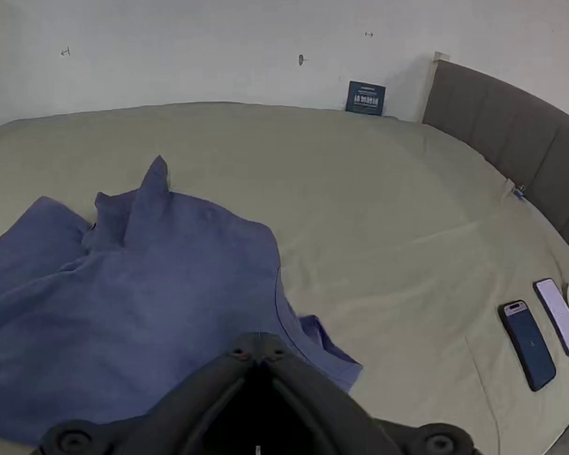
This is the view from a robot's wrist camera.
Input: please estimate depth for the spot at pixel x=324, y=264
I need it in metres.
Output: 0.352 metres
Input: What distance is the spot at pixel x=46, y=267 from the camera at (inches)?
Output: 9.5 inches
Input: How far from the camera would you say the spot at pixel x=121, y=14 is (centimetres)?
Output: 65.5 centimetres
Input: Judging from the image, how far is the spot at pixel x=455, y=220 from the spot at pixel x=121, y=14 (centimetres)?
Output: 124.3 centimetres
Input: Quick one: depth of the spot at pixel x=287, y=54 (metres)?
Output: 0.895 metres
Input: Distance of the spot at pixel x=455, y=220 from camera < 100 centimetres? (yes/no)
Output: yes
